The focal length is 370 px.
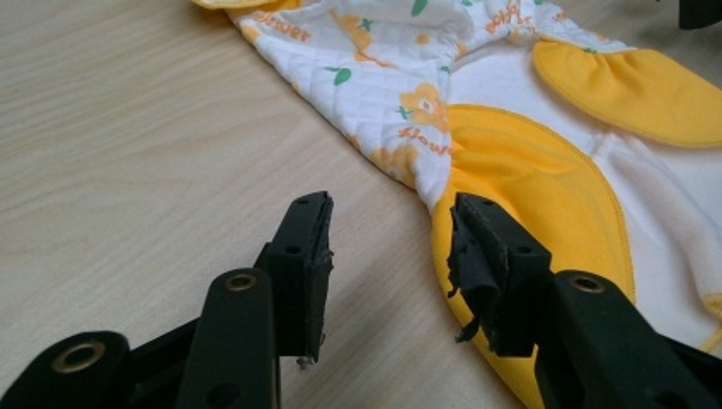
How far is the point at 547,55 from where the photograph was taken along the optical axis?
0.21 meters

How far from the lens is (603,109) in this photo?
191 mm

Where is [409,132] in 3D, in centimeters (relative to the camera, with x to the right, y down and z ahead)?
(2.1, -3.2, 16.0)

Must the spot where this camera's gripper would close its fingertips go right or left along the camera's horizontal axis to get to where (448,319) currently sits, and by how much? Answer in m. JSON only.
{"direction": "right", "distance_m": 0.021}

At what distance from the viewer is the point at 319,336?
0.08 m

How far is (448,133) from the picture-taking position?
164 mm

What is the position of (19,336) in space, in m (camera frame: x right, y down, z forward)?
(-0.100, 0.039, 0.108)

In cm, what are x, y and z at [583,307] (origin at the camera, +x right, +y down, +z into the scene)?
(3.8, 1.7, 6.2)

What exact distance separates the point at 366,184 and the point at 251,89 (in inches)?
2.90

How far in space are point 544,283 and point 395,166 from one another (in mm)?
91

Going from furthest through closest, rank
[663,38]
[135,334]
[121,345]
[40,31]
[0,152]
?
[663,38] > [40,31] > [0,152] > [135,334] > [121,345]

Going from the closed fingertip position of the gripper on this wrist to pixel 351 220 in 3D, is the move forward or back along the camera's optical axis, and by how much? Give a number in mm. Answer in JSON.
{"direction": "forward", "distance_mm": 30}

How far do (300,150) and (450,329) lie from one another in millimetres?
93

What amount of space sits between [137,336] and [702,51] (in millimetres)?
365

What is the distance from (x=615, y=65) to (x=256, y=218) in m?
0.22

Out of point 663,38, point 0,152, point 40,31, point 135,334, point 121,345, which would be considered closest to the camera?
point 121,345

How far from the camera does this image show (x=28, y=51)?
16.6 centimetres

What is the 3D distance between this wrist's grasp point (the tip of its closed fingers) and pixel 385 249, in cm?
2.8

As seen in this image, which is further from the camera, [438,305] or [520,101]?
[520,101]

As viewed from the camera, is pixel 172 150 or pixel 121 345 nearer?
pixel 121 345

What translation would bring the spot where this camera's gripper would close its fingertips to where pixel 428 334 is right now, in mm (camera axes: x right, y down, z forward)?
(13, 37, 11)

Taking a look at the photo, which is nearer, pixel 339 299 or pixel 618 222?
pixel 339 299

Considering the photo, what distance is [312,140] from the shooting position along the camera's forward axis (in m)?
0.16

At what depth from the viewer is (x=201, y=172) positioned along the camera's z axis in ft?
0.48

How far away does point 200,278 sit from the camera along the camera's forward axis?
0.12 metres

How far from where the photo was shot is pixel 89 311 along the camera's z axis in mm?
114

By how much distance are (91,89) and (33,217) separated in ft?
0.21
